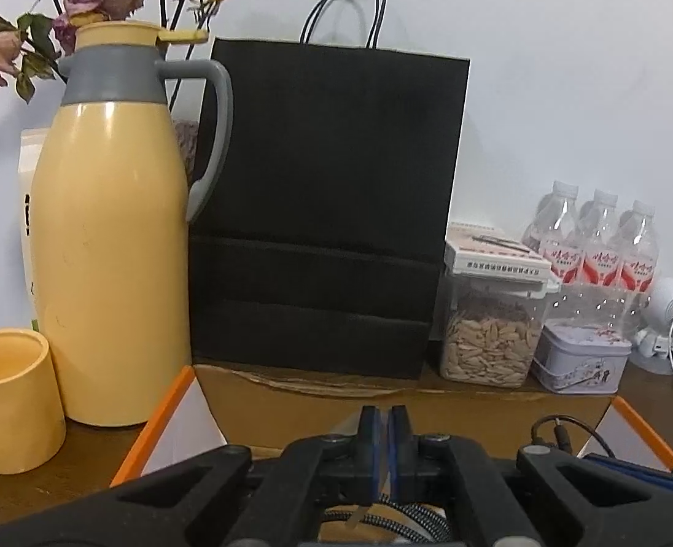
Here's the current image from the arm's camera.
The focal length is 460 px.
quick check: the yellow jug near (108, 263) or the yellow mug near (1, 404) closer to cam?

The yellow mug is closer to the camera.

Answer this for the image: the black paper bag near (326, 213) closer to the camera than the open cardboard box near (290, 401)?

no

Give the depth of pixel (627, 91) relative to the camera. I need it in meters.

The depth is 0.490m.

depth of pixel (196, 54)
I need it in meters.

0.485m.

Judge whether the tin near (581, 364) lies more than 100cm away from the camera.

no

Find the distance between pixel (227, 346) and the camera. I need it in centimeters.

Its depth is about 47.3cm.

